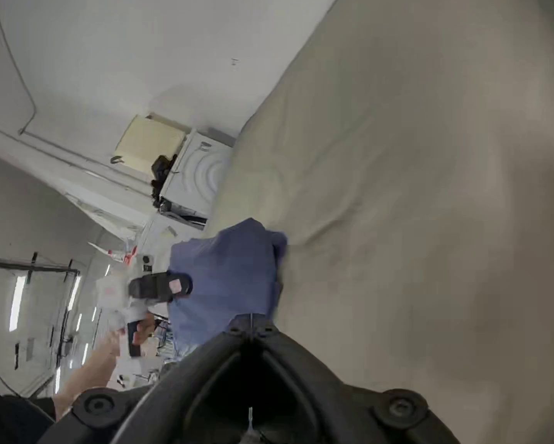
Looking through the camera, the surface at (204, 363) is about 0.064 metres away.
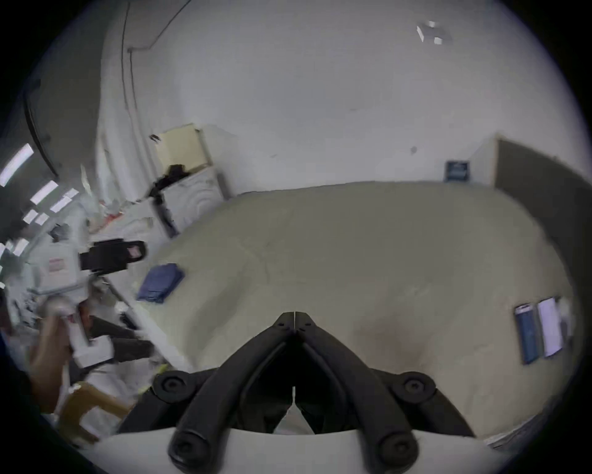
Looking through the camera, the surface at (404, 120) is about 0.746 metres away.
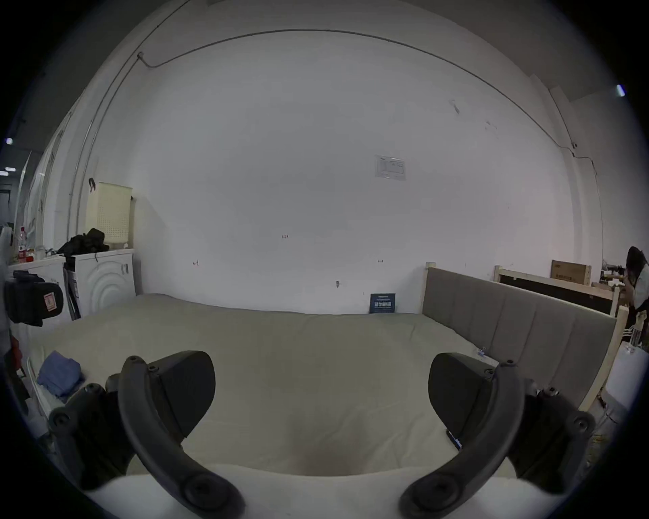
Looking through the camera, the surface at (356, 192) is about 1.165 metres away.
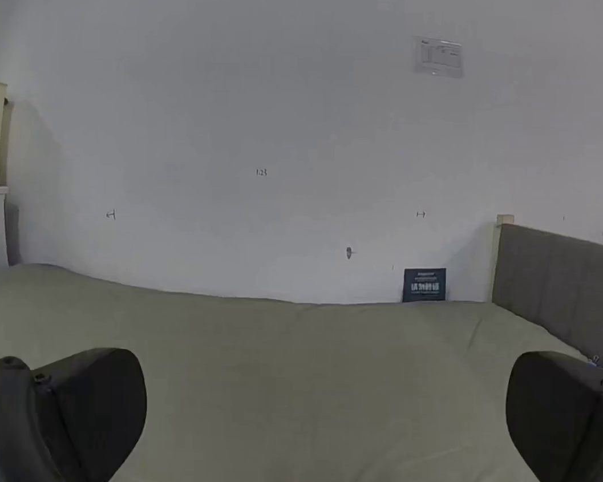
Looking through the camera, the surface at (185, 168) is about 1.167 metres away.
